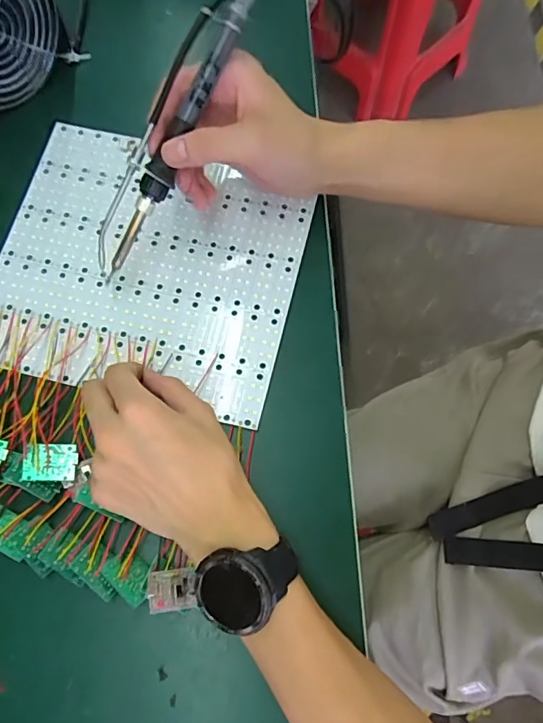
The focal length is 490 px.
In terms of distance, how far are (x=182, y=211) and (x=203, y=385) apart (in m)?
0.151

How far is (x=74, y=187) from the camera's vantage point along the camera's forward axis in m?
0.430

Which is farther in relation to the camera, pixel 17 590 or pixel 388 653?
pixel 388 653

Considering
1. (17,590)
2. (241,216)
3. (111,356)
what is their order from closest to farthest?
(17,590) < (111,356) < (241,216)

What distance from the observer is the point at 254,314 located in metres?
0.387

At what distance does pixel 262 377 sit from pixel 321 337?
0.058m

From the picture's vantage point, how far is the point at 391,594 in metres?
0.443

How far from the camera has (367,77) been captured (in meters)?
1.409

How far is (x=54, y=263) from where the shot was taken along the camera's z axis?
399 mm

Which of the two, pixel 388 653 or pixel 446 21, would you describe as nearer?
pixel 388 653

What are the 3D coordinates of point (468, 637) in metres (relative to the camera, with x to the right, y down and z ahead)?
(0.173, 0.246, 0.409)

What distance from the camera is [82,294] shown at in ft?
1.280

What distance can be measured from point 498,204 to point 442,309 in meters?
0.856

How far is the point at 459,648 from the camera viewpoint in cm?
41.3

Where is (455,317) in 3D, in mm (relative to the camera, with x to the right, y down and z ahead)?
(435, -91, 1235)

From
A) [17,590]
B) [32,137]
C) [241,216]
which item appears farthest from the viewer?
[32,137]

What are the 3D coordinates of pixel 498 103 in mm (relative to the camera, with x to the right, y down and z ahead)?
(669, -748, 1661)

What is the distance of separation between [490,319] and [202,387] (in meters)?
1.045

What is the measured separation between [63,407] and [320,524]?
0.690ft

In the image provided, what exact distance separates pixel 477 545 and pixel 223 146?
38.3 cm

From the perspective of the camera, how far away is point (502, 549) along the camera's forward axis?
0.426 meters

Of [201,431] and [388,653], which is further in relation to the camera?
[388,653]

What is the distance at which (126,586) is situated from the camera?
29.2 centimetres
